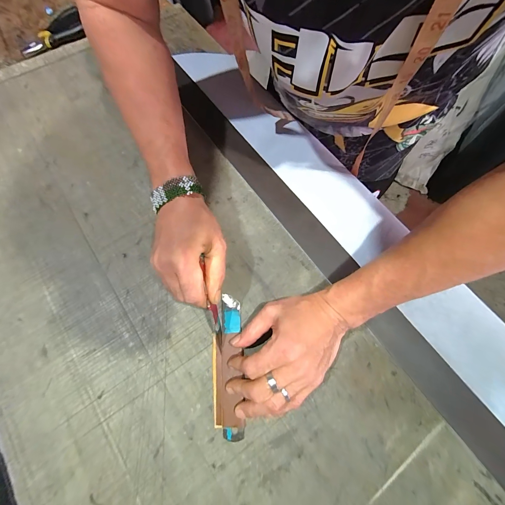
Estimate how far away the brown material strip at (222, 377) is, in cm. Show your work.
Endpoints: (225, 334), (229, 427)
Actual size ≈ 11.1 cm
Size in pixels = √((229 − 225)² + (427 − 334)²) = 93 px
Focal length ≈ 250 px
Depth = focal length × actual size / size in pixels = 250 × 11.1 / 93 = 29.8 cm
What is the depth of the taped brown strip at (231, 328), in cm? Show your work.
Endpoints: (232, 297), (233, 442)
Actual size ≈ 17.5 cm
Size in pixels = √((233 − 232)² + (442 − 297)²) = 145 px
Depth = focal length × actual size / size in pixels = 250 × 17.5 / 145 = 30.2 cm
